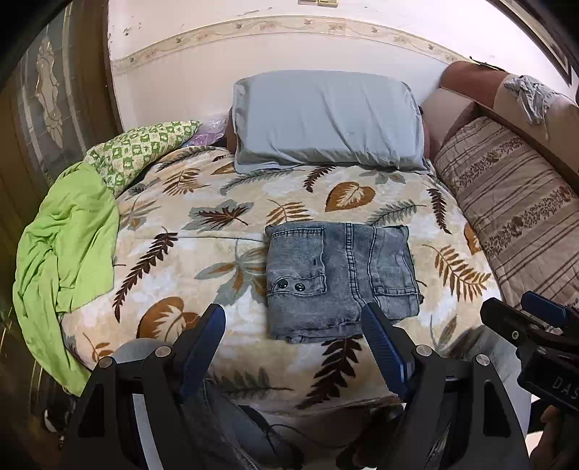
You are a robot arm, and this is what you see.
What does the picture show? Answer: Black gripper fingers reach toward a bed with a leaf-patterned cover, where a piece of denim clothing lies in front of a grey-blue pillow.
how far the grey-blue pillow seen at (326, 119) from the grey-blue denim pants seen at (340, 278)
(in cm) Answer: 57cm
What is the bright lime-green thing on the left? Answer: It is a plain green cloth draped over the edge.
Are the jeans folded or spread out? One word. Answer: Folded
